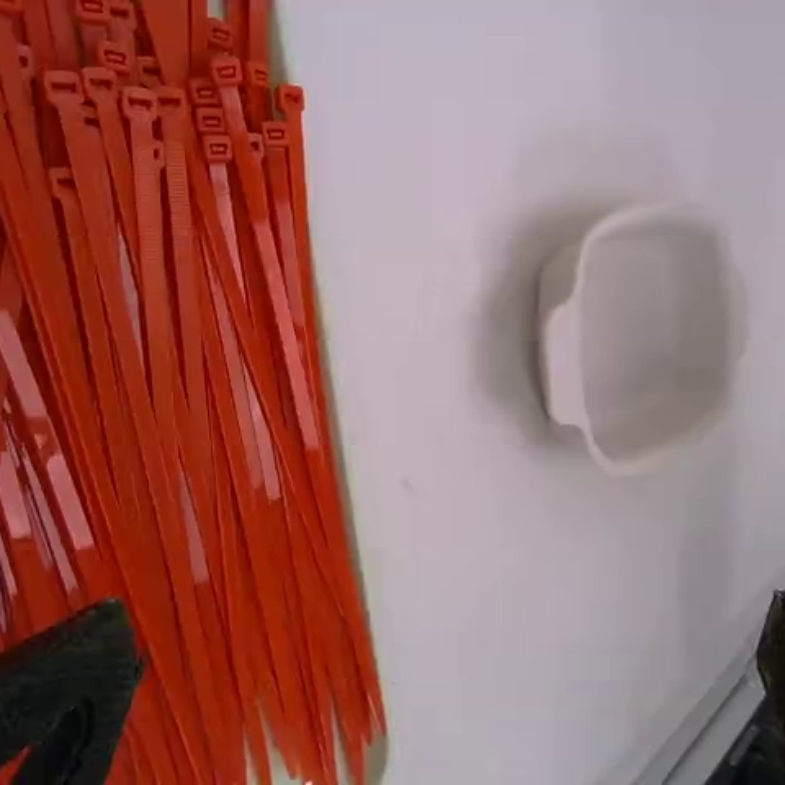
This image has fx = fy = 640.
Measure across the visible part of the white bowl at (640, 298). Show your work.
Real span: about 14.6 cm
Opposite edges: (630, 210), (653, 464)
Span in the image = sqrt((653 - 630)^2 + (464 - 210)^2) = 255 px
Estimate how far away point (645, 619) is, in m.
0.46
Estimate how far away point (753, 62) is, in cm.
54.0
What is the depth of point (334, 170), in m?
0.26
